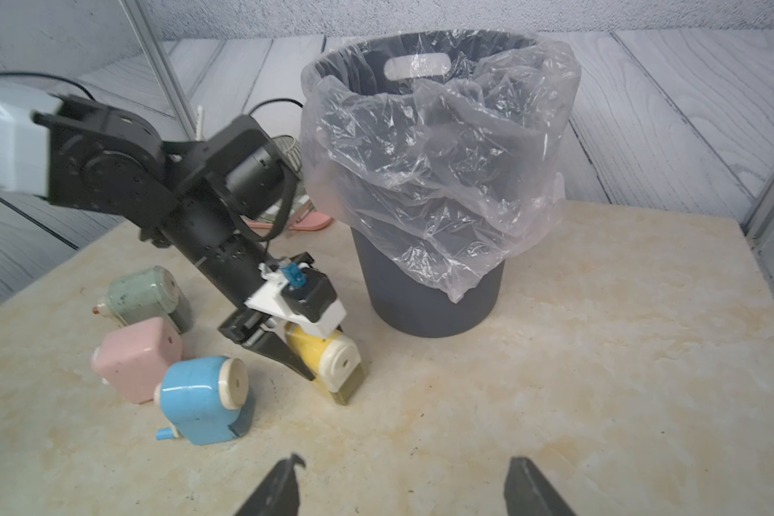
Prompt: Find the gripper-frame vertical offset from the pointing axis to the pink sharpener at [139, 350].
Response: 0.157 m down

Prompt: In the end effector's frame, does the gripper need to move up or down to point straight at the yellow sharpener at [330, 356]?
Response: down

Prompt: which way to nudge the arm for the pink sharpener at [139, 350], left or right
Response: left

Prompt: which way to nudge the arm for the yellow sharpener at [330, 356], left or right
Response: left

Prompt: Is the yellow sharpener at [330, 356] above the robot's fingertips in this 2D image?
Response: yes

